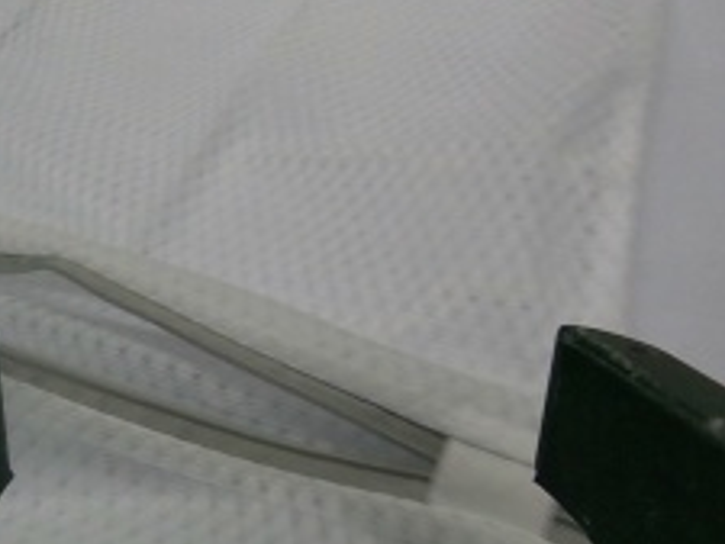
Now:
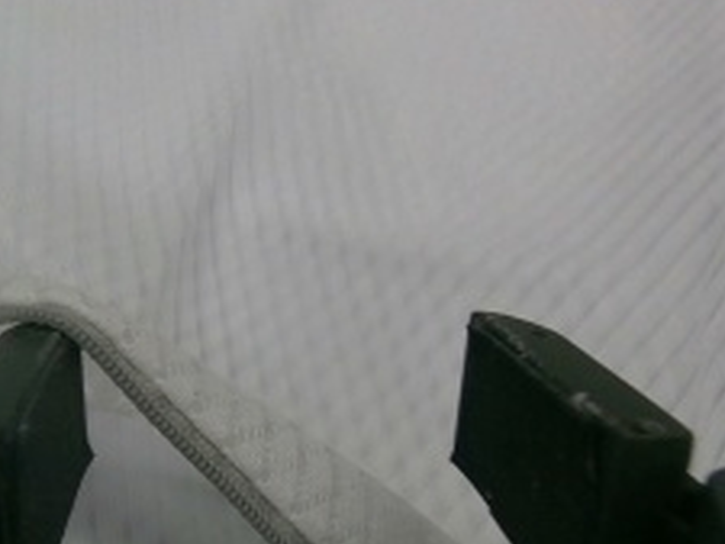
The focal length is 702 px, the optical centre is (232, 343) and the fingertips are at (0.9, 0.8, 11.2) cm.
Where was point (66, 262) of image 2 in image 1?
[106, 201]
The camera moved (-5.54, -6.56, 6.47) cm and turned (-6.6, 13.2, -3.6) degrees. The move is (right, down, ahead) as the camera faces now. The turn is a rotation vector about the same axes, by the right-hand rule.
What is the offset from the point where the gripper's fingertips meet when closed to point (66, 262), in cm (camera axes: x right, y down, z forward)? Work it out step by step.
Same point in image 1: (106, 201)
Lens distortion: small
With the camera's turn undone = (106, 201) rotated by (6.6, -13.2, 3.6) degrees = (-66, 86)
Shift in y = 86 - 262 = -176 px
Pixels from centre = 86 - 343 = -257 px
Depth = (focal length × move down - pixels from centre × move ahead) / shift = (702 × (-6.56) - (-257) × 6.47) / (-176) = (-4605.12 - (-1662.79)) / (-176) = -2942.33 / (-176) = 16.7 cm
Right of the camera = (x - centre x) × depth / focal length = (66 - 232) × 16.7 / 702 = -3.9 cm
Down from the camera = (y - centre y) × depth / focal length = (262 - 343) × 16.7 / 702 = -1.9 cm
Offset = (right, down, depth) - fingertips = (-3.9, -1.9, 16.7) - (0.9, 0.8, 11.2) = (-4.8, -2.7, 5.5) cm
If I closed now, would that point be between the fingertips? no
